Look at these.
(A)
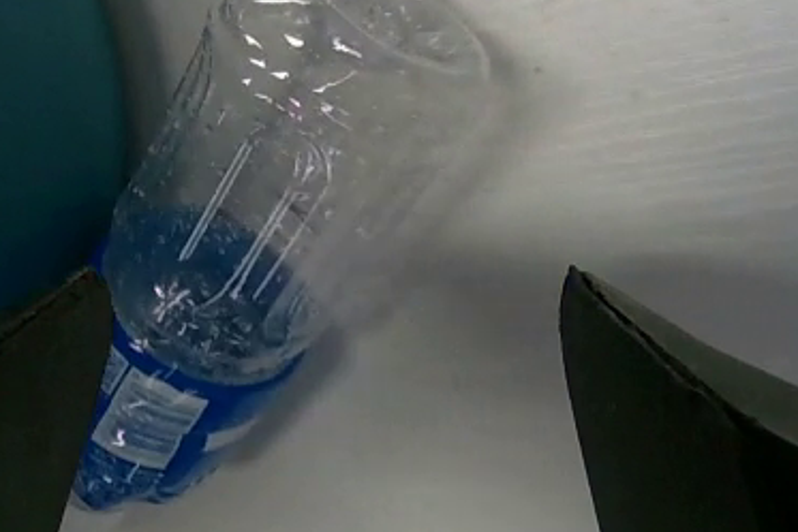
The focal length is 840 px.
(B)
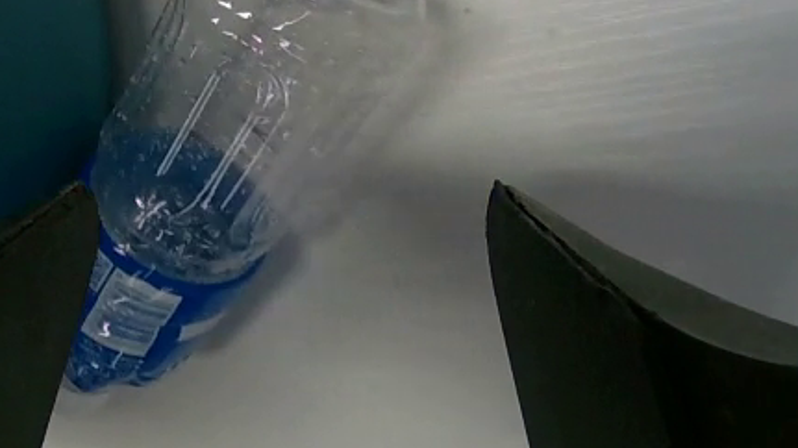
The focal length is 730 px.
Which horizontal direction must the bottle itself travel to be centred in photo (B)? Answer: right
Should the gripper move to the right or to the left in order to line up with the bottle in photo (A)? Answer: left
